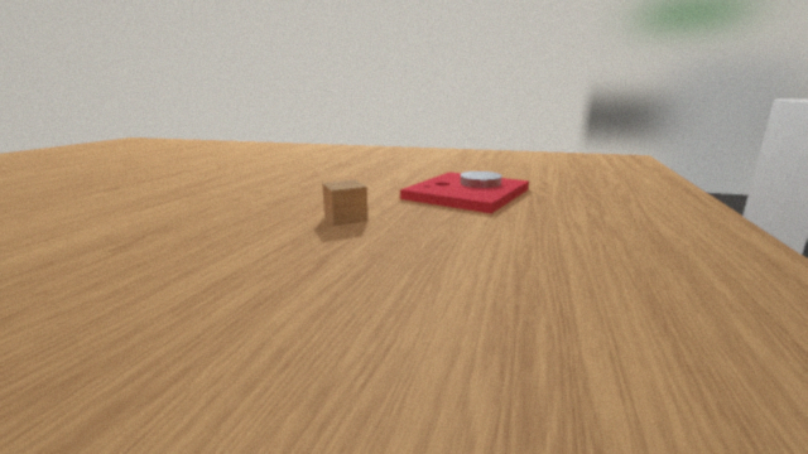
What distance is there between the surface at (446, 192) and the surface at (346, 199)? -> 0.116 m
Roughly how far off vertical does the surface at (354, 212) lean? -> 0 degrees
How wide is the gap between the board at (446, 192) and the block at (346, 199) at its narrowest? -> 0.061 m
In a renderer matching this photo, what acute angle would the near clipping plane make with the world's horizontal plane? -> 71 degrees
